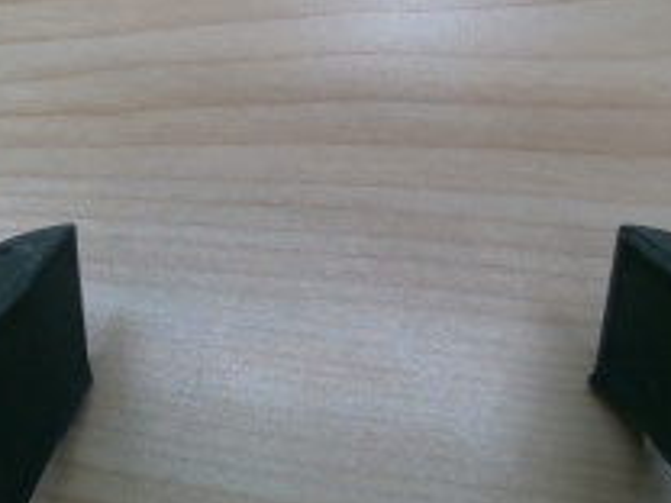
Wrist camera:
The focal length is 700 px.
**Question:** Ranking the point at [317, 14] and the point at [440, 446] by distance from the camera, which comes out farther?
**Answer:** Farther: the point at [317, 14]

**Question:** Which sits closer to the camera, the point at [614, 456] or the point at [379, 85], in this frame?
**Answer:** The point at [614, 456] is the nearer one.

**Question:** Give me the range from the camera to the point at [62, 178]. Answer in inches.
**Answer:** Depth: 4.6 inches.

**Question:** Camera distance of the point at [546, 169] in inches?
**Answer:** 4.8 inches, roughly.

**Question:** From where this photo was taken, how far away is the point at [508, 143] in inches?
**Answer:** About 4.9 inches from the camera.

